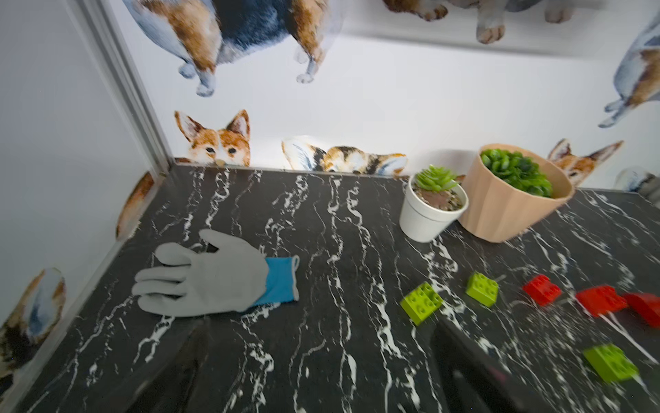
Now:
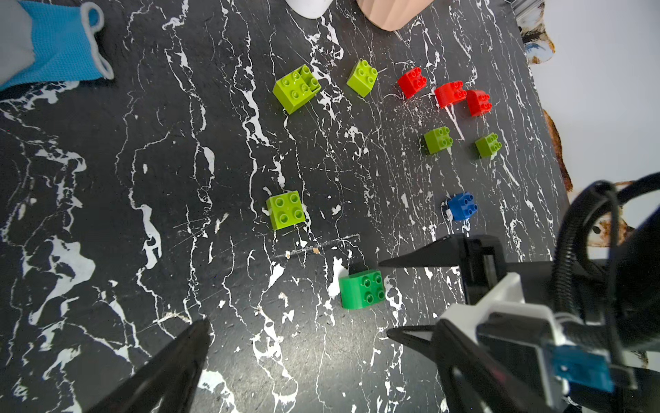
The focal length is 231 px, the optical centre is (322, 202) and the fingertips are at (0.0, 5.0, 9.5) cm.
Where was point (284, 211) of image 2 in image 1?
out of view
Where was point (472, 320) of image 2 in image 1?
out of view
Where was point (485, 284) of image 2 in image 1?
out of view
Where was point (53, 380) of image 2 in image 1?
out of view
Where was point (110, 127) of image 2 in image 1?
[291, 335]
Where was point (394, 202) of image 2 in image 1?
out of view
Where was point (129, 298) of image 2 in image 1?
out of view
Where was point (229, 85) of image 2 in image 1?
[367, 299]
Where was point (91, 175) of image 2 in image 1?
[275, 375]
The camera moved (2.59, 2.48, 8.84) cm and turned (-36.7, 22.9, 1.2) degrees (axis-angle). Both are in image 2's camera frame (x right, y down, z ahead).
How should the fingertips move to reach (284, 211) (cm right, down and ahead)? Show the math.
In image 1: out of view, so can't triangulate
Depth ≈ 23.4 cm
Right of the camera = (x − centre x) × depth ÷ focal length = (284 − 322) × 23.4 ÷ 231 = -3.8 cm
Down from the camera = (y − centre y) × depth ÷ focal length = (211 − 202) × 23.4 ÷ 231 = 0.9 cm
From the fingertips = (right, down, depth) − fingertips = (-3.8, 0.9, 23.4) − (0.0, 5.0, 9.5) = (-3.8, -4.1, 13.9) cm
If I closed now, would that point be between the fingertips? no
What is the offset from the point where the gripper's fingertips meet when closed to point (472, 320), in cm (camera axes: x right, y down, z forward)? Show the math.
In image 1: out of view, so can't triangulate
Depth ≈ 12.1 cm
Right of the camera ≈ 7.9 cm
Down from the camera ≈ 5.8 cm
From the fingertips = (right, down, depth) − fingertips = (7.9, 5.8, 12.1) − (0.0, 5.0, 9.5) = (7.9, 0.8, 2.6) cm
If I closed now, would that point be between the fingertips? no
